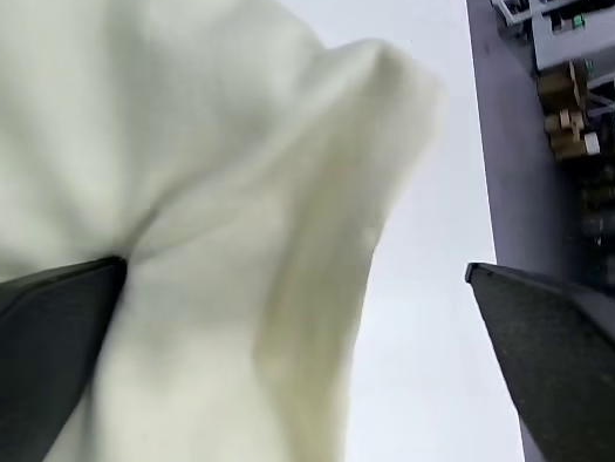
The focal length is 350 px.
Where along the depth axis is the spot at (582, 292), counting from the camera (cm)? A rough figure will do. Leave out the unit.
6
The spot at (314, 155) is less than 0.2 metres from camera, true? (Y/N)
Y
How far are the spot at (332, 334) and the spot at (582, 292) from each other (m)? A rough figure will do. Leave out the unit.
0.07
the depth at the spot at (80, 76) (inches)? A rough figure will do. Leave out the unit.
3
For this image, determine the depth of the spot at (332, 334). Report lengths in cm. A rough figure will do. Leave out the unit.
11
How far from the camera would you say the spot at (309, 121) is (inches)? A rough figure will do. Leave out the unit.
4
